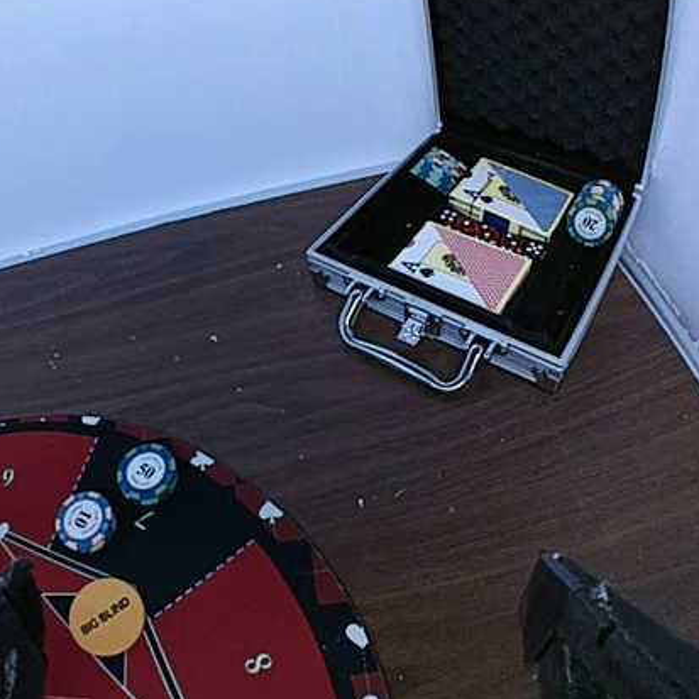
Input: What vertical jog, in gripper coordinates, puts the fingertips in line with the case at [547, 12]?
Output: 13.7 cm up
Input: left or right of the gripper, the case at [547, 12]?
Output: right
